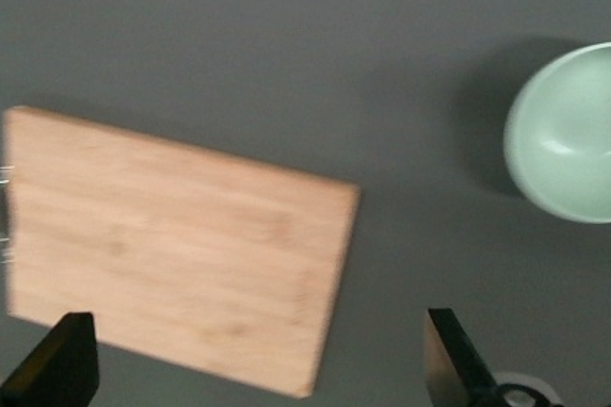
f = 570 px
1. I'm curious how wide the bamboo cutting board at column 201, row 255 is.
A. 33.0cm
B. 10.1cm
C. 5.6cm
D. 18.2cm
A.
